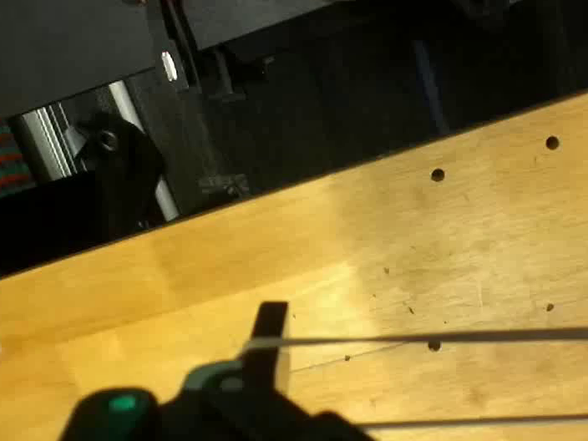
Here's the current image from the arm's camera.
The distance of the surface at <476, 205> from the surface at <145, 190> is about 121.1 cm.
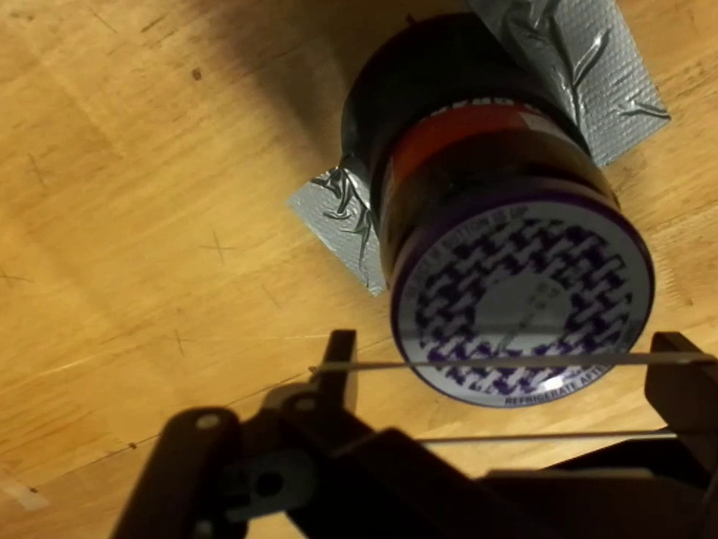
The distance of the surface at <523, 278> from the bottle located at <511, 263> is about 0.6 cm.
